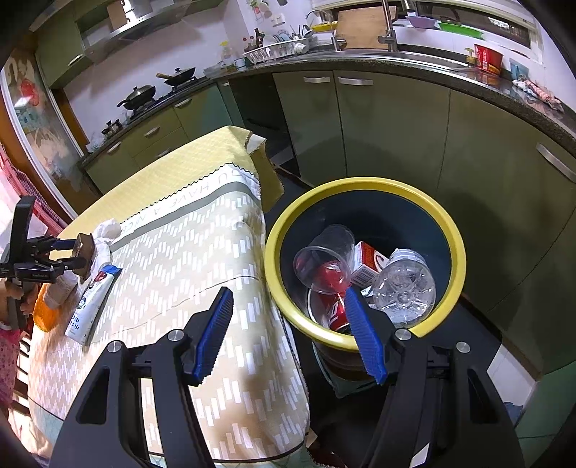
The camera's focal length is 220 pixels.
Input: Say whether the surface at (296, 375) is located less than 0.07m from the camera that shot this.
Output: no
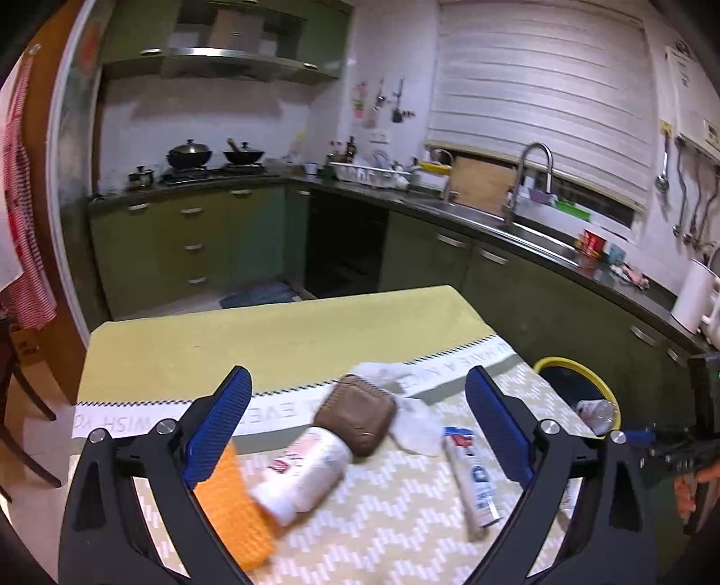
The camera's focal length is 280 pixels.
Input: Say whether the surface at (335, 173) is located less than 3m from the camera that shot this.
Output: yes
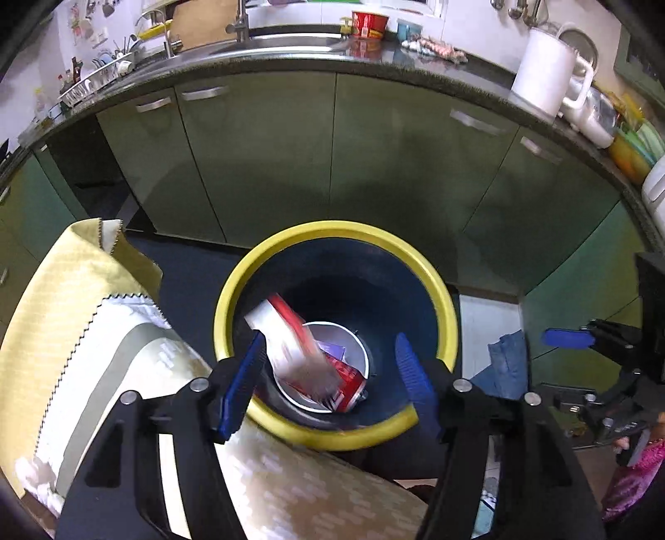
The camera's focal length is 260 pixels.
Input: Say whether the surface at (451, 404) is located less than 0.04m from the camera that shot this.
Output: no
